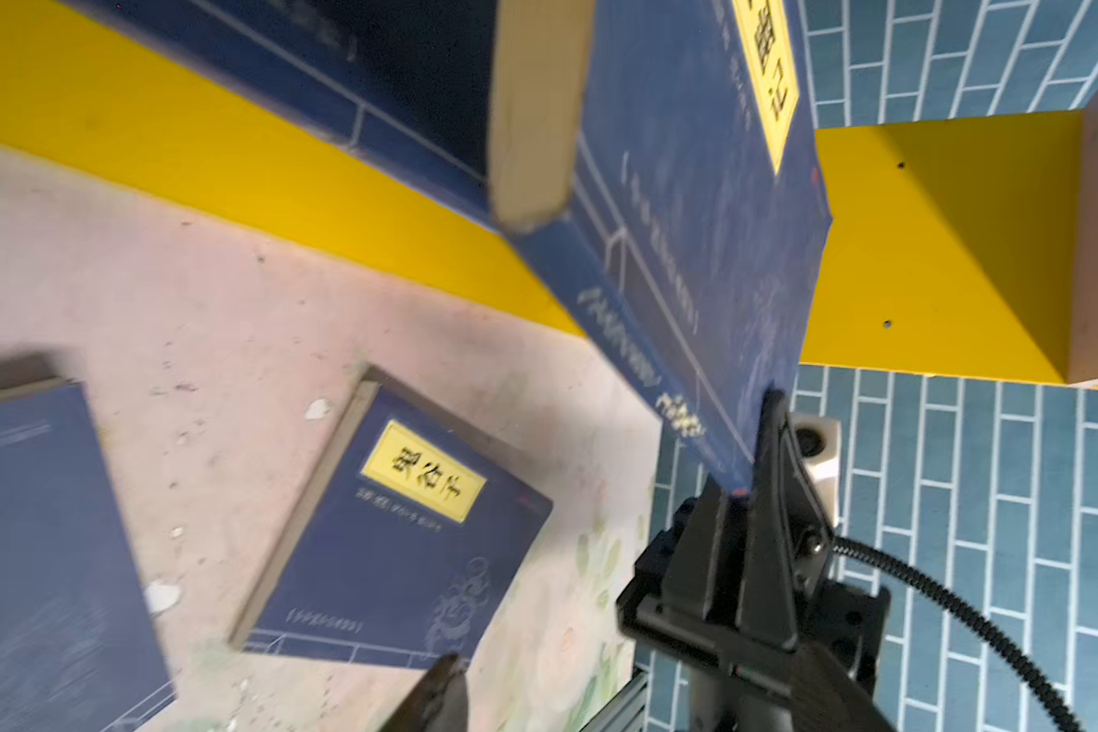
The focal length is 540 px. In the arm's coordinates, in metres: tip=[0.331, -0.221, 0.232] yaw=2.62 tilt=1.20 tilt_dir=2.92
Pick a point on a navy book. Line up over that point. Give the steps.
Navy book: at (22, 661)
Spot straight below the gripper: (11, 491)
Error right in the picture: about -0.005 m (measured parallel to the ground, though from here the point appears right of the landing spot)
Error up in the picture: about -0.054 m
Picture right, in the arm's axes = (cos(yaw), sin(yaw)) = (cos(2.62), sin(2.62)) = (-0.867, 0.498)
Picture up, in the arm's axes = (-sin(yaw), cos(yaw)) = (-0.498, -0.867)
Move = error right * picture right + error up * picture up = -0.005 * (-0.867, 0.498) + (-0.054) * (-0.498, -0.867) = (0.031, 0.044) m
Goal = tip + move = (0.331, -0.221) + (0.031, 0.044) = (0.362, -0.177) m
Distance to move = sqrt(0.031^2 + 0.044^2) = 0.054 m
Already lined up (within 0.02 m)? 0.054 >= 0.02, so no
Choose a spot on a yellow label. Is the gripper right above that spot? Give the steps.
Yellow label: at (412, 467)
Spot straight below the gripper: (11, 491)
Error right in the picture: about 0.158 m
Error up in the picture: about -0.049 m (measured parallel to the ground, though from here the point appears above the landing spot)
Picture right, in the arm's axes = (cos(yaw), sin(yaw)) = (cos(2.62), sin(2.62)) = (-0.867, 0.498)
Picture up, in the arm's axes = (-sin(yaw), cos(yaw)) = (-0.498, -0.867)
Move = error right * picture right + error up * picture up = 0.158 * (-0.867, 0.498) + (-0.049) * (-0.498, -0.867) = (-0.113, 0.121) m
Goal = tip + move = (0.331, -0.221) + (-0.113, 0.121) = (0.218, -0.100) m
Distance to move = sqrt((-0.113)^2 + 0.121^2) = 0.166 m
Lined up (within 0.02 m)? 0.166 >= 0.02, so no
